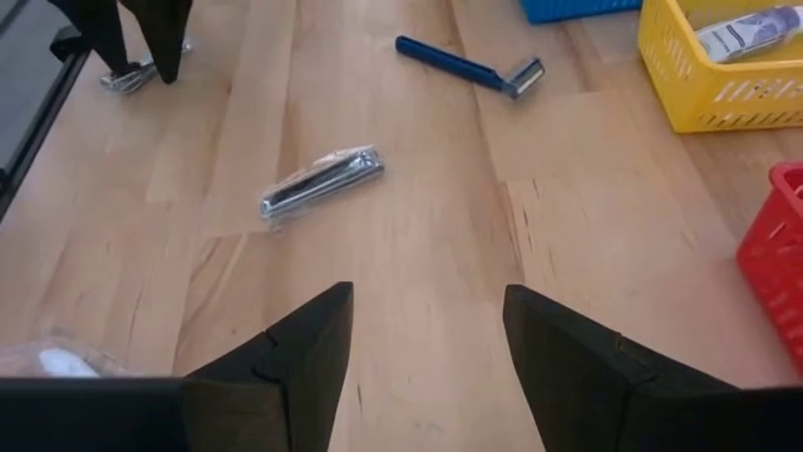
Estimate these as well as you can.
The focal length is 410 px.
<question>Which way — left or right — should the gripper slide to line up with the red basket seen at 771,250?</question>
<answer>right</answer>
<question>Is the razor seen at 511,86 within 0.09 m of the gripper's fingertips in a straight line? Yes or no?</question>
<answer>No</answer>
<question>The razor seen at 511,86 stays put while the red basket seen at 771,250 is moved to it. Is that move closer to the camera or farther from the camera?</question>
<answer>farther</answer>
